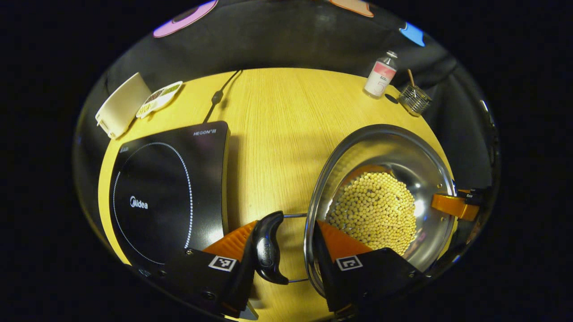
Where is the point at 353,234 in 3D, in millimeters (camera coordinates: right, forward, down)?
(89, 153, 104)

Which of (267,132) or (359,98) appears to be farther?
(359,98)

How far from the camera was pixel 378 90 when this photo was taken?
263 mm

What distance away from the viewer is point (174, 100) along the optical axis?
0.252 meters

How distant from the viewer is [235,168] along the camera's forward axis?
18.2 centimetres

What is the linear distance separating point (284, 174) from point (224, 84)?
297mm

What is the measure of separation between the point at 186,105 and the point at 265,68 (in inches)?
10.11

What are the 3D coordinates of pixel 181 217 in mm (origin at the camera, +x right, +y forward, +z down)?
(-105, 105, 60)

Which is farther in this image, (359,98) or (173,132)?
(359,98)

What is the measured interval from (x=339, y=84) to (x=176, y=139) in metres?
0.387

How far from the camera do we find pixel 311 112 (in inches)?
9.35

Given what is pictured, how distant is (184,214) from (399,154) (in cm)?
28.2

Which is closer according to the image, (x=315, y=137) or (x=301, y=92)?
(x=315, y=137)

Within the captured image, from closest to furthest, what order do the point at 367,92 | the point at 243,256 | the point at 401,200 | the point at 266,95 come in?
the point at 243,256 < the point at 401,200 < the point at 266,95 < the point at 367,92

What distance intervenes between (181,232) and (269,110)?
0.242 metres

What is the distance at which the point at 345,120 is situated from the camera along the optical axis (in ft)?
0.774

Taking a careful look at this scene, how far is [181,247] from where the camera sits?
90 mm

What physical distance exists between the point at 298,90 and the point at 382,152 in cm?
22.2

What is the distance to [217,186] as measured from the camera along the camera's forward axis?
0.121m

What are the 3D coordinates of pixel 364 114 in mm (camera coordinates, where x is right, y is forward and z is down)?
(164, 252, -121)

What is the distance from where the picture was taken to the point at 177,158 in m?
0.130

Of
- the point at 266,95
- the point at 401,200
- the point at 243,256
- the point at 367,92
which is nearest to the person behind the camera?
the point at 243,256

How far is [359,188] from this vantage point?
0.179 m
